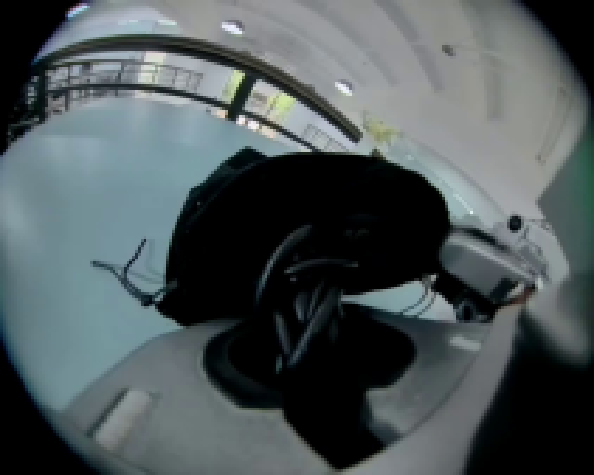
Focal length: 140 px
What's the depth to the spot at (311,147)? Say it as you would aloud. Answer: seventy-two centimetres
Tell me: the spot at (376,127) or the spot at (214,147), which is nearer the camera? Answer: the spot at (214,147)
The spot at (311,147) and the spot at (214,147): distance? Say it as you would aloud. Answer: sixty-three centimetres
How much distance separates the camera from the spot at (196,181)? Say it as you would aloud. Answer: sixteen centimetres
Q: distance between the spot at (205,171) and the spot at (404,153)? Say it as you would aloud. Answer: five hundred sixty-six centimetres
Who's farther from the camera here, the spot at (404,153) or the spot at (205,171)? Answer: the spot at (404,153)
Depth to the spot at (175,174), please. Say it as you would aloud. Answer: fourteen centimetres
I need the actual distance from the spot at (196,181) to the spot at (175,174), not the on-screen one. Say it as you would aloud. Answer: three centimetres
